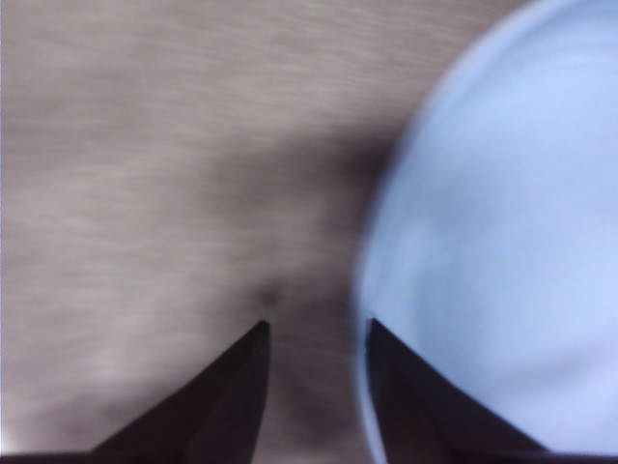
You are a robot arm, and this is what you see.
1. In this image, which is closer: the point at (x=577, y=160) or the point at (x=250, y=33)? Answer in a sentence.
The point at (x=250, y=33) is the nearer one.
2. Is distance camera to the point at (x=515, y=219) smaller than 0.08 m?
no
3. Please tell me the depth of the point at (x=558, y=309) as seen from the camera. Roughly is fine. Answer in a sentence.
I'd say 0.16 m.
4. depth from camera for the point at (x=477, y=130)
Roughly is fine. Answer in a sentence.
I'd estimate 0.14 m.
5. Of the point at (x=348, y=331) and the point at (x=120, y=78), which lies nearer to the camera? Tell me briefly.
The point at (x=120, y=78), I think.
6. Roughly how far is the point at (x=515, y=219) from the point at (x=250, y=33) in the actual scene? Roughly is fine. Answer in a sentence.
That's roughly 0.10 m.
